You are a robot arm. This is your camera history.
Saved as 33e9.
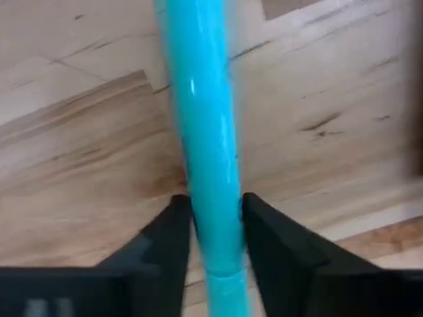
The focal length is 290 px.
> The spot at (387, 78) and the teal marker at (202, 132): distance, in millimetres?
Roughly 54mm in a straight line.
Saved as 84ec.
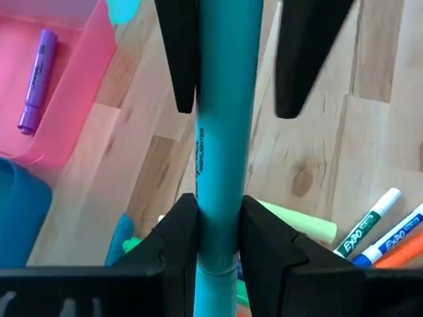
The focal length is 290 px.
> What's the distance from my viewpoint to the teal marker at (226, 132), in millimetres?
80mm, roughly.
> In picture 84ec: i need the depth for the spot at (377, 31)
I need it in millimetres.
Its depth is about 315mm.
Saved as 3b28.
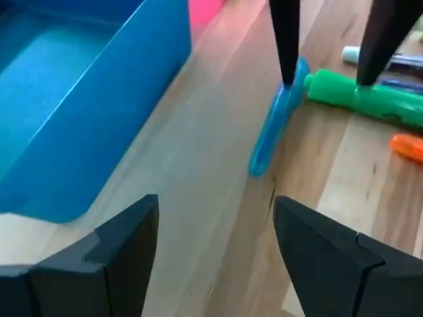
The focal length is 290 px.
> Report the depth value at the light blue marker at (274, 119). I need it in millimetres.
That's 174mm.
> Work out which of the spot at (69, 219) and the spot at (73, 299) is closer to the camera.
That's the spot at (73, 299).
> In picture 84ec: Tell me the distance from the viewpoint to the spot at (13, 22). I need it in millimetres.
It's 341mm away.
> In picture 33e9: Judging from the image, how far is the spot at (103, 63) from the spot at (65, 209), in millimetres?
52mm or so.
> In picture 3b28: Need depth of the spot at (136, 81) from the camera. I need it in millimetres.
Close to 169mm.
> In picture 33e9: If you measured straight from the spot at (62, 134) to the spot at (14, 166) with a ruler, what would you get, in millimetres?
Straight line: 21mm.
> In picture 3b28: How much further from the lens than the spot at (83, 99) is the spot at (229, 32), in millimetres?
That's about 92mm.
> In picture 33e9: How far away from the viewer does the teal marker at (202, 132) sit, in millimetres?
The camera is 78mm from the teal marker at (202, 132).
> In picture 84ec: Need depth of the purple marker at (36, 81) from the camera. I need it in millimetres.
I'd say 298mm.
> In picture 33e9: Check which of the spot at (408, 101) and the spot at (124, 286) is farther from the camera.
I'd go with the spot at (408, 101).
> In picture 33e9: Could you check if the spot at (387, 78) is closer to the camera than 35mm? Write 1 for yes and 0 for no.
0
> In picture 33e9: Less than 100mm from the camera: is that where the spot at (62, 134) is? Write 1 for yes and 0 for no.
1
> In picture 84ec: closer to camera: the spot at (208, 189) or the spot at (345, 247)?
That would be the spot at (208, 189).
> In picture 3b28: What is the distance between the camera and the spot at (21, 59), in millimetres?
It's roughly 256mm from the lens.
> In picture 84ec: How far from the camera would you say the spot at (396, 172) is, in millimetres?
Around 272mm.
